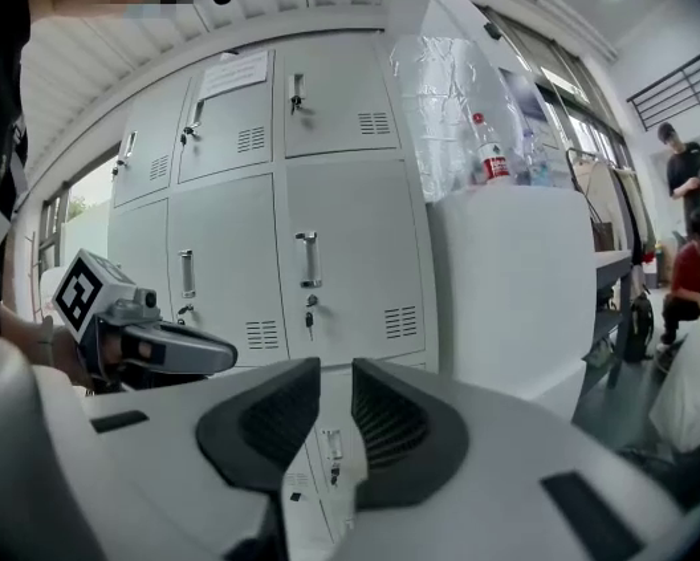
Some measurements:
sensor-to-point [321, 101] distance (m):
0.377
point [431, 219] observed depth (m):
0.446
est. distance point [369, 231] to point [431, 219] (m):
0.168
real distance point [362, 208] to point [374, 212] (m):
0.026
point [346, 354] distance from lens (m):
0.403
